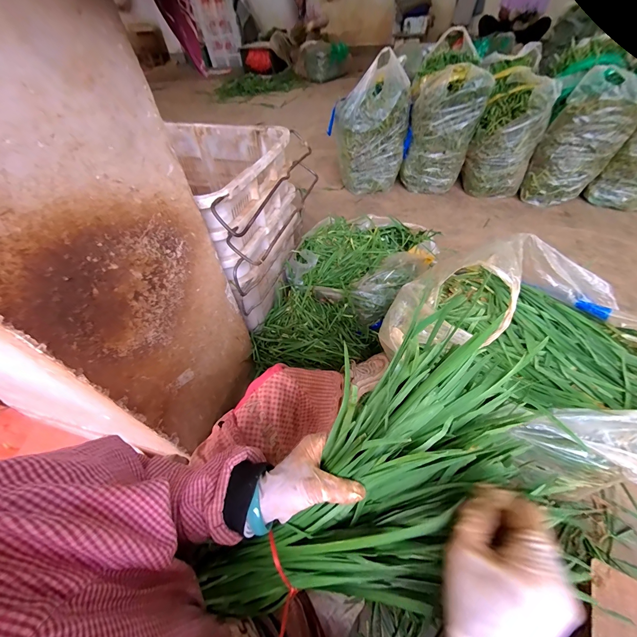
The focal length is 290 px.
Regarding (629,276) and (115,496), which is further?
(629,276)

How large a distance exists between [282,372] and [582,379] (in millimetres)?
535

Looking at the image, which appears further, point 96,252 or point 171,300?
point 171,300

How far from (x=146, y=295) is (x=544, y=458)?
75.5 centimetres

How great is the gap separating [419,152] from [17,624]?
1.717 metres

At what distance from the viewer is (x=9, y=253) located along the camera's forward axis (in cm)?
30.3

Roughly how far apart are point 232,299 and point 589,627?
0.868 m

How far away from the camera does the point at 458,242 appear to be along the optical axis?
4.193 ft

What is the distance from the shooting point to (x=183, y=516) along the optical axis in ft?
0.938

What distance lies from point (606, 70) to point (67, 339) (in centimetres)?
184.3

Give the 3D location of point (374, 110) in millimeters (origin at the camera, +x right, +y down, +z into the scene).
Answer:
(259, -959, 1322)

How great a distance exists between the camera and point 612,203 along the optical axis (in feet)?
4.304

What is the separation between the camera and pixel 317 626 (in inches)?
15.32

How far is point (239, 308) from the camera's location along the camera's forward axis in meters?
0.828

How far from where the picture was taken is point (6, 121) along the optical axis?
28.7cm

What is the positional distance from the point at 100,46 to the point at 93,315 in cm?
34.3

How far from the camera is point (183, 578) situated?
26.2cm

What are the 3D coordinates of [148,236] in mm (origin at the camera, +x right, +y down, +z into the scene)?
(-284, -137, 479)

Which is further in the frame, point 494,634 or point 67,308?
point 67,308

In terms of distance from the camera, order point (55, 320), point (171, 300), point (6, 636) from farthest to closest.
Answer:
1. point (171, 300)
2. point (55, 320)
3. point (6, 636)

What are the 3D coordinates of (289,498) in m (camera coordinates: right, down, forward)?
(-0.028, 0.172, 0.275)

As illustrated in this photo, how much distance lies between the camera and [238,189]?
64.8cm

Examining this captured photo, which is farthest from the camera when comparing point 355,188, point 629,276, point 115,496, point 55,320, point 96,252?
point 355,188
